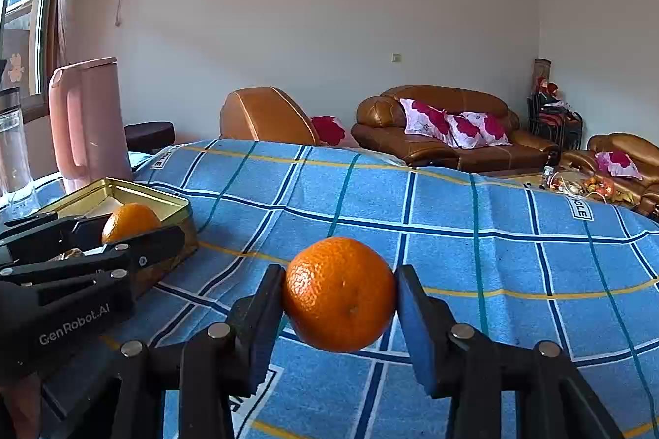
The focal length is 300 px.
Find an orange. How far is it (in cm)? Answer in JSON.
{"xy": [338, 291], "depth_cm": 10.0}
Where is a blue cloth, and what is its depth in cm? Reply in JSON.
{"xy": [488, 267], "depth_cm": 26.7}
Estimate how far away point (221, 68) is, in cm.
217.4
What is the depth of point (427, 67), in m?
2.84
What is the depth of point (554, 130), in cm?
289.9
